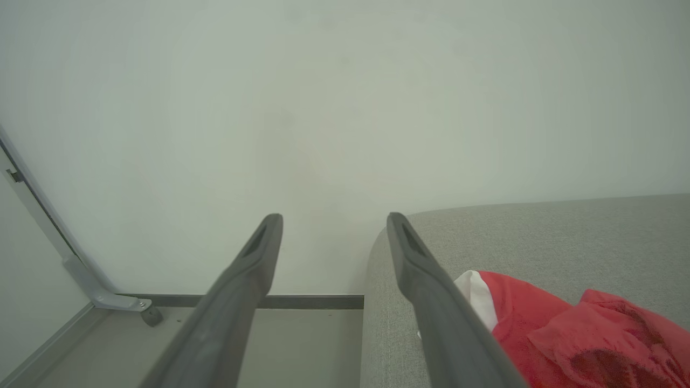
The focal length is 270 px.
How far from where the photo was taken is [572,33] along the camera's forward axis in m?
0.349

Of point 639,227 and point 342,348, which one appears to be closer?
point 639,227

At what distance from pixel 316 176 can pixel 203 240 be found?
1.167 ft

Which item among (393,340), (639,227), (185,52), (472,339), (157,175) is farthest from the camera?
(157,175)

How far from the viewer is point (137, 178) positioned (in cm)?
58.8

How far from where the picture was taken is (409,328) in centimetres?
27.7

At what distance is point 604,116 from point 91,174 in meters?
1.037

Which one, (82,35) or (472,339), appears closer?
(472,339)

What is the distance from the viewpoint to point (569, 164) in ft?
1.438

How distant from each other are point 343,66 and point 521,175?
360 mm

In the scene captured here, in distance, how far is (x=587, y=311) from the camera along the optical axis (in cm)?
16.7

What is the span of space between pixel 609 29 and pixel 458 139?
24.3cm

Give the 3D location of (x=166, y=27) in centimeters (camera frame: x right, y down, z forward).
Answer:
(-30.2, -31.5, 42.3)

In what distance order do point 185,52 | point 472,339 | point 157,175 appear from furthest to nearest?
point 157,175
point 185,52
point 472,339

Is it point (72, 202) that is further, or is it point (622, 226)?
point (72, 202)

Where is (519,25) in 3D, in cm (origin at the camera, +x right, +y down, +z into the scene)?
(24.3, -26.8, 35.5)

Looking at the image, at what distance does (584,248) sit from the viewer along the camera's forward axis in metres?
0.308

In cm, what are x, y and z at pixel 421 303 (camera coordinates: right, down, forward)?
(2.2, 2.6, 7.8)

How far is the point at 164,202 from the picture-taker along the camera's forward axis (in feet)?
2.005

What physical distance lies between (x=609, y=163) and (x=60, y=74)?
1042mm

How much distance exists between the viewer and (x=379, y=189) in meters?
0.519

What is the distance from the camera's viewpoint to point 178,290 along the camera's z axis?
0.767 metres

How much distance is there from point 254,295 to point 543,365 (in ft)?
0.669
